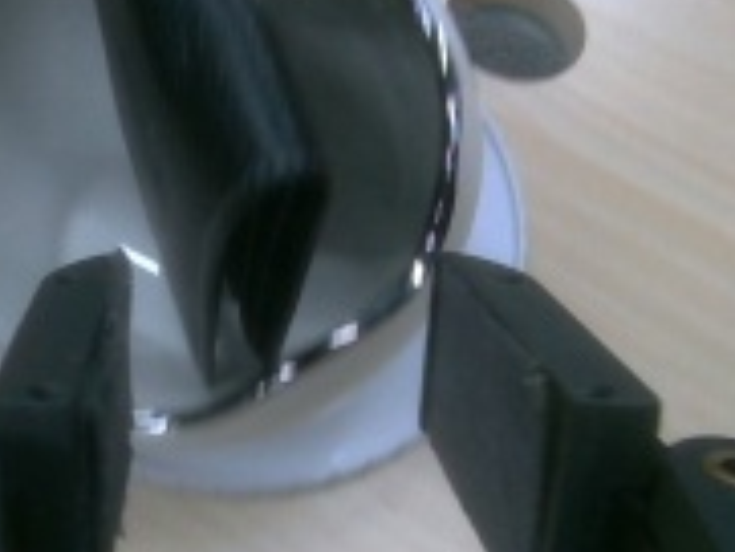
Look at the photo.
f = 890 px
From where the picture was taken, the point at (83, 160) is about 0.228 m away.
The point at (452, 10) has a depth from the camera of 0.322 m.
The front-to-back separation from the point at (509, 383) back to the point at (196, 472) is 0.142 m.
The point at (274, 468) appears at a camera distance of 0.229 m.
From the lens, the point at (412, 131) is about 0.184 m away.
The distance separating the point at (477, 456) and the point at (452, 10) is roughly 0.256 m.
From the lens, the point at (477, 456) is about 0.092 m away.
